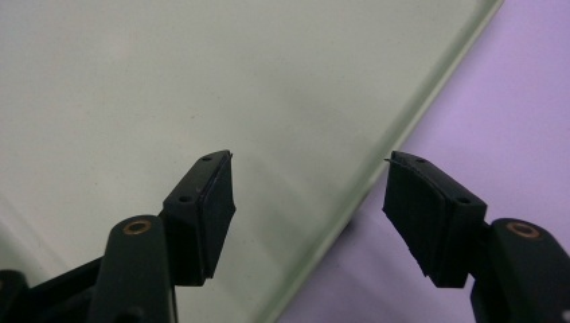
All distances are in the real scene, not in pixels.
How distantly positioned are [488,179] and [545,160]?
0.026 meters

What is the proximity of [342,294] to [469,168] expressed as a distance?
76mm

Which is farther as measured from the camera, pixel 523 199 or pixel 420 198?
pixel 523 199

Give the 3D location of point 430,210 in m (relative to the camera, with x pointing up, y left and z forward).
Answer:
(-0.012, -0.035, 0.069)

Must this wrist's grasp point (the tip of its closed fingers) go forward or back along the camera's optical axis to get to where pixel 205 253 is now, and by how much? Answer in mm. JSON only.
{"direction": "back", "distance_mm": 42}

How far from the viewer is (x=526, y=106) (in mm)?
132

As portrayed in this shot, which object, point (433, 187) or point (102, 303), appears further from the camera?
point (433, 187)

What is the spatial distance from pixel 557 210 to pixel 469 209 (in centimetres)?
9.4

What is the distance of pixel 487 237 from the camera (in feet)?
0.199

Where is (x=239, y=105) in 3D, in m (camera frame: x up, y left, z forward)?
(0.026, 0.021, 0.140)

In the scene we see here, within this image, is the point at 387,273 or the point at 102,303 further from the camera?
the point at 387,273

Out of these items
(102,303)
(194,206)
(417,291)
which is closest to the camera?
(102,303)

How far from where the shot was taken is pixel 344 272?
119 millimetres

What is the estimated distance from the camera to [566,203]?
119mm

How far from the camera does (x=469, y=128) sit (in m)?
0.131

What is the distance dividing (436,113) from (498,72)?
0.124ft

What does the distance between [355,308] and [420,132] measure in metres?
0.078

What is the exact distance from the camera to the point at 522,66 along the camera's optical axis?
0.137m

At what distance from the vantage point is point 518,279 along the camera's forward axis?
0.046m

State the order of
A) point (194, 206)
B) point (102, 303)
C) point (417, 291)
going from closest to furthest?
point (102, 303) → point (194, 206) → point (417, 291)

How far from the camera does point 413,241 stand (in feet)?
0.252

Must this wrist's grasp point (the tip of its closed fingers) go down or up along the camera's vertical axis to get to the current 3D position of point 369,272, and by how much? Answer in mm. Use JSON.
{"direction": "down", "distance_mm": 39}

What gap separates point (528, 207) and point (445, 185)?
0.273ft

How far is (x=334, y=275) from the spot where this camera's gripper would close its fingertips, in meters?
0.042

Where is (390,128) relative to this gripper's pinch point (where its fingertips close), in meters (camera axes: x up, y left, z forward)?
(0.020, -0.035, 0.009)

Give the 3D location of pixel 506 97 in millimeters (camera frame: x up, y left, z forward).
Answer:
(29, -102, 133)

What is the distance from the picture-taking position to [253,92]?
141mm
